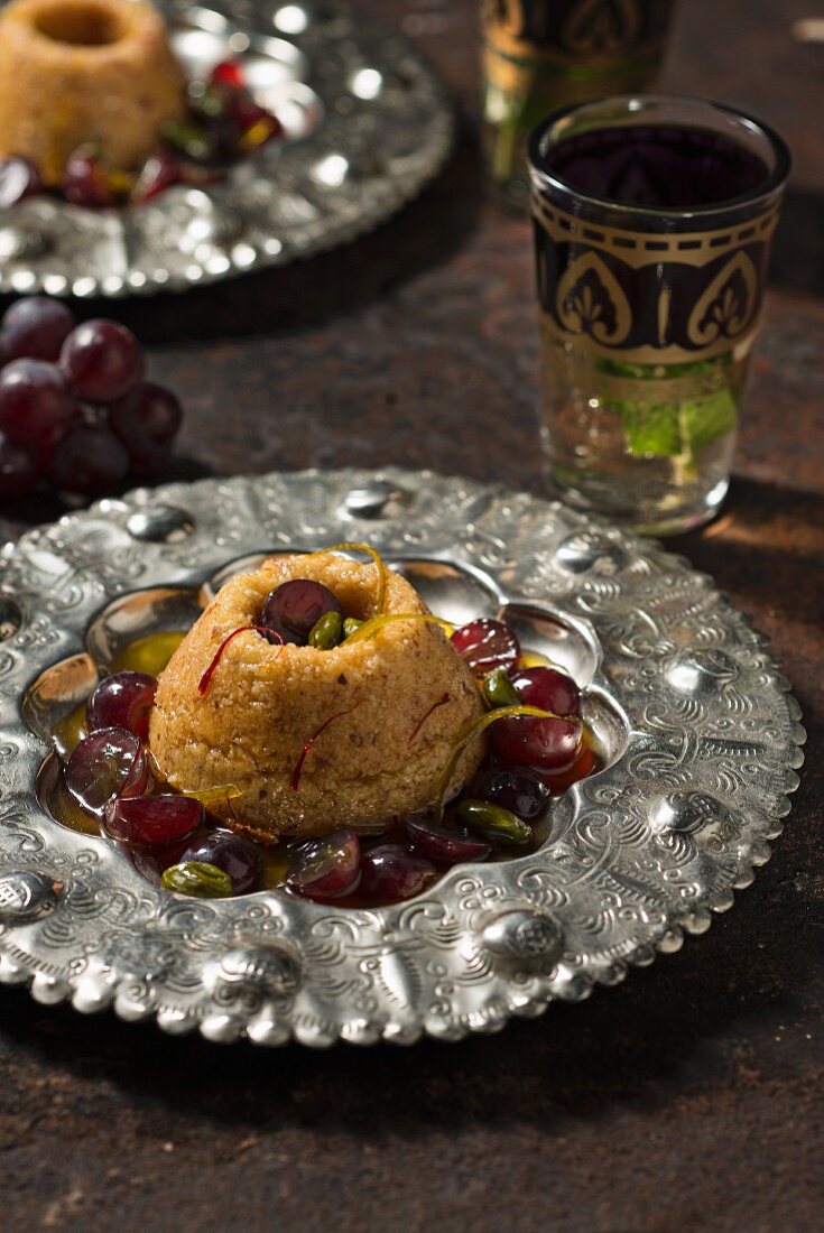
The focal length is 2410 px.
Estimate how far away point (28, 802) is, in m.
0.495
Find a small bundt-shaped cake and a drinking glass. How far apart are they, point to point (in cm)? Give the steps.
Small bundt-shaped cake: pixel (315, 707), depth ~ 49.6 cm
Drinking glass: pixel (650, 298), depth ~ 56.9 cm
Gap in the image plane ~ 12.1 cm
Depth gap = 56.9 - 49.6 = 7.3 cm
Straight-line distance = sqrt(gap in the image plane**2 + depth gap**2) = sqrt(12.1**2 + 7.3**2) = 14.1 cm
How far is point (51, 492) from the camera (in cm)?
63.2
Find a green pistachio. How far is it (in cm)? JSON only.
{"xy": [493, 822], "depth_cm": 49.4}
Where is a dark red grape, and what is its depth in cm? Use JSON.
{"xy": [153, 818], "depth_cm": 49.2}
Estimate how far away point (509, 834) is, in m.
0.494
